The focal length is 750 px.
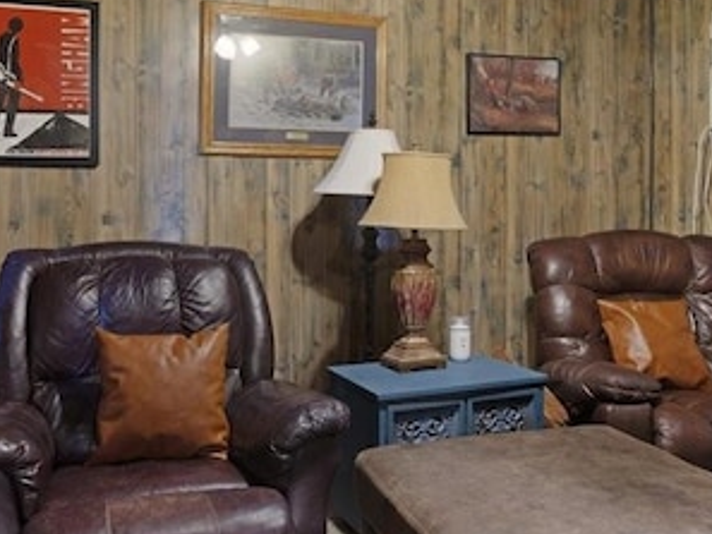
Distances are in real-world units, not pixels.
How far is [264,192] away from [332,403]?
144 cm

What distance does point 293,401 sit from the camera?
7.19 feet

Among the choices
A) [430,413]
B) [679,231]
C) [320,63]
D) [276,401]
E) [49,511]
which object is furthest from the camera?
[679,231]

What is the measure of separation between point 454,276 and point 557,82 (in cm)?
118

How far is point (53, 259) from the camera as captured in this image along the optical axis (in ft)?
8.19

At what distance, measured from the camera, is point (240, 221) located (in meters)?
3.33

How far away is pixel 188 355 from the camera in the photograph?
2.32 m

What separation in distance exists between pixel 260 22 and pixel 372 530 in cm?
216

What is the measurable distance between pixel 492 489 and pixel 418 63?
2249 millimetres

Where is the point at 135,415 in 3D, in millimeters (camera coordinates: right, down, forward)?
(-650, 432, 2240)

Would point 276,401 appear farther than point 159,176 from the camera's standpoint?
No

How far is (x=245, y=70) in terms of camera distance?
326 centimetres

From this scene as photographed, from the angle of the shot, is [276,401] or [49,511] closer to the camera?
[49,511]

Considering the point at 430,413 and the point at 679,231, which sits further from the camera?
the point at 679,231

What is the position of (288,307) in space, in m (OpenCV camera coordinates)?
(-0.31, 0.18, 3.43)

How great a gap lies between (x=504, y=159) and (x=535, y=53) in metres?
0.58

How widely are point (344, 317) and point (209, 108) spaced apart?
1132 mm

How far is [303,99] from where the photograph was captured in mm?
3377

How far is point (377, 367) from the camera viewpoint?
10.0 ft

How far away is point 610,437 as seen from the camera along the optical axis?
8.01ft

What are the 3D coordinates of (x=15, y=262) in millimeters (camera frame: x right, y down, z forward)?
(-1125, -19, 2461)

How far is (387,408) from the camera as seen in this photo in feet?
8.77

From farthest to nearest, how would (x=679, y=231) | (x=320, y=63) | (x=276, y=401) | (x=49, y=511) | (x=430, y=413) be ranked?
(x=679, y=231), (x=320, y=63), (x=430, y=413), (x=276, y=401), (x=49, y=511)
